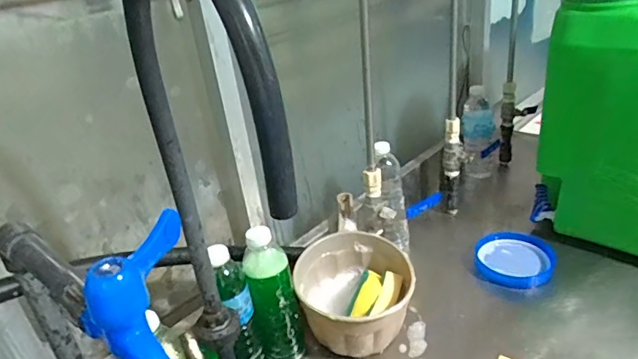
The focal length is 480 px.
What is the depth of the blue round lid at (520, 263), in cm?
81.0
